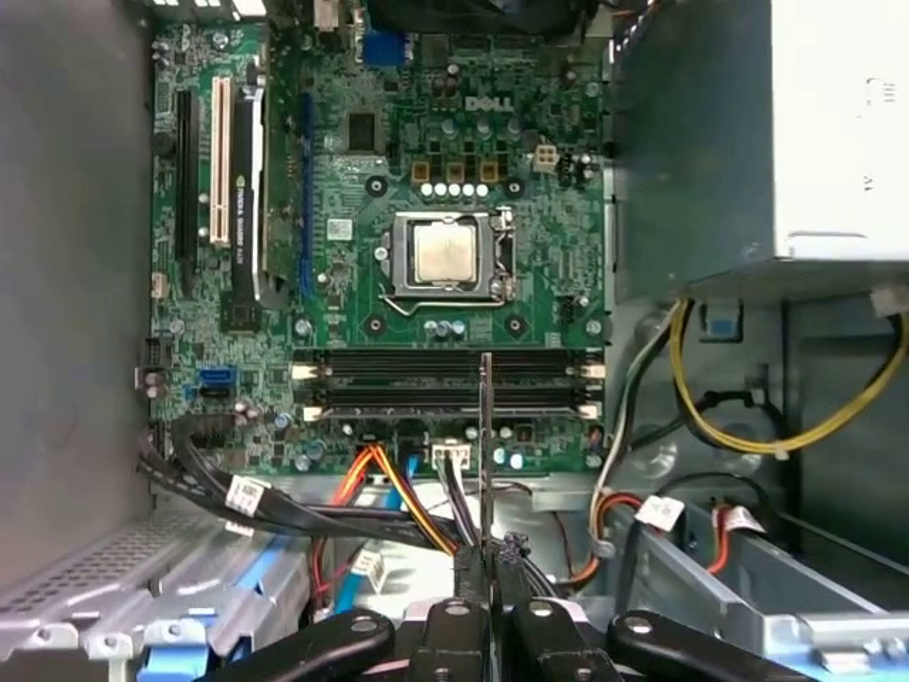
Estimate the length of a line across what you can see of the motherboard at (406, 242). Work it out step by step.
Actual size ≈ 24.3 cm
Edge pixels: (154, 242), (604, 242)
Size in pixels = 604 - 154 = 450 px
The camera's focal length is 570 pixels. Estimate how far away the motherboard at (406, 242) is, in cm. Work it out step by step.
Depth = focal length · actual size / size in pixels = 570 · 24.3 / 450 = 30.8 cm
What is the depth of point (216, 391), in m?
0.29
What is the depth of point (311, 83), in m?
0.30
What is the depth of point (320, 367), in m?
0.29
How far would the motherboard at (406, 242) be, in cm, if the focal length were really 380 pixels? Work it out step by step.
Depth = focal length · actual size / size in pixels = 380 · 24.3 / 450 = 20.5 cm
